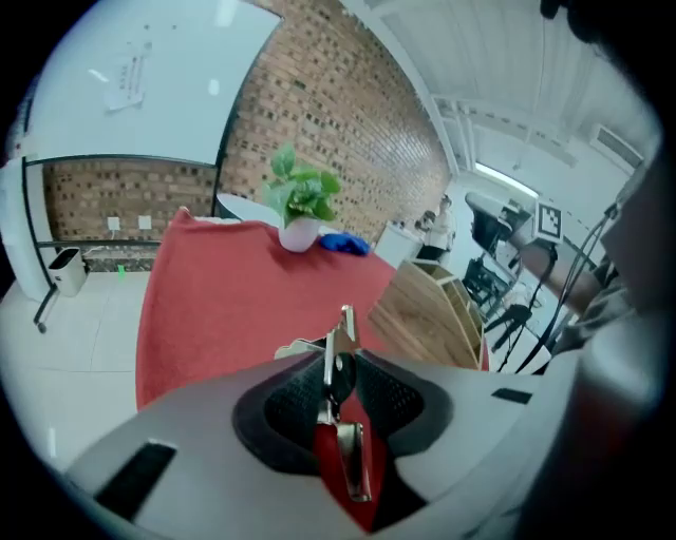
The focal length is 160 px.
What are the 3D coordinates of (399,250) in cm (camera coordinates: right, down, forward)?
(100.5, -26.6, 247.1)

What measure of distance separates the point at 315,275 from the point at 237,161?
118.9 centimetres

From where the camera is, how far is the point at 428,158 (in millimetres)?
2262

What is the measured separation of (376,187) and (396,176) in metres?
0.439

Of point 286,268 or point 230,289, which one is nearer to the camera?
point 230,289

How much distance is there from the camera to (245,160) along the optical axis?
952 millimetres

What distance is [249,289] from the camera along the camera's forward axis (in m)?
0.219

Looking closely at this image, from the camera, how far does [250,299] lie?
0.207 metres

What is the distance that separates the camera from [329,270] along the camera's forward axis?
370 millimetres

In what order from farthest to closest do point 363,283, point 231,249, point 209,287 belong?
point 363,283 > point 231,249 > point 209,287

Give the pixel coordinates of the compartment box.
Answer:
(428, 311)

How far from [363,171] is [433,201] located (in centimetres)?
263.4

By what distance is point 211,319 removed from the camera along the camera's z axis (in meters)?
0.154

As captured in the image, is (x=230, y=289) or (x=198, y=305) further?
(x=230, y=289)

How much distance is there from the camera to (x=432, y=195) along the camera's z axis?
311.7 centimetres

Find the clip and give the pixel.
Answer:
[343, 329]

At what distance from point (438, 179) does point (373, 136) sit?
2418 mm

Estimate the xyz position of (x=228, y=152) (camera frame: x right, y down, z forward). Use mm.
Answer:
(-755, -800, 843)

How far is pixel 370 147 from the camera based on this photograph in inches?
59.08
